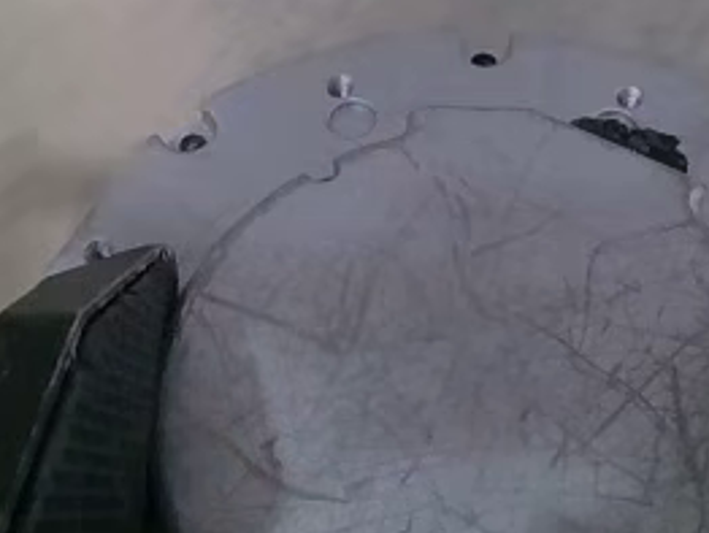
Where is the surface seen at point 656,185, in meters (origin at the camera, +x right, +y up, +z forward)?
(0.031, 0.008, 0.107)

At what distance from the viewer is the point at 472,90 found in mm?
115

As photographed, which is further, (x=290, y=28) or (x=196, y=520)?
(x=290, y=28)

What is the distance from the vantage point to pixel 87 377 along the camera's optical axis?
0.079 metres

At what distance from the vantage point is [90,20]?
0.458 ft

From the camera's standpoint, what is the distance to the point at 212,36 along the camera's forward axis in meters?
0.139

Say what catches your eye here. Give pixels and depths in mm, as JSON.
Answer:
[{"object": "scratched silver lid", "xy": [480, 415], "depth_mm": 93}]

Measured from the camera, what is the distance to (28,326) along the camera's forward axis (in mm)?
81

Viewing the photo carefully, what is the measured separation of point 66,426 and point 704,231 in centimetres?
6.4

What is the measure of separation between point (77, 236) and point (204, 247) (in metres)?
0.015

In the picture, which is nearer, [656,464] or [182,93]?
[656,464]

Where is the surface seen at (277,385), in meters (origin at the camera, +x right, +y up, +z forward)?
(-0.007, -0.010, 0.095)

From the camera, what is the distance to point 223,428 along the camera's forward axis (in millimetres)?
94

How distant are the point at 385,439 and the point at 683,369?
2.7 cm

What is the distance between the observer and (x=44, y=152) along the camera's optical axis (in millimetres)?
131

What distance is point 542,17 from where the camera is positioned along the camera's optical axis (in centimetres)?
14.0
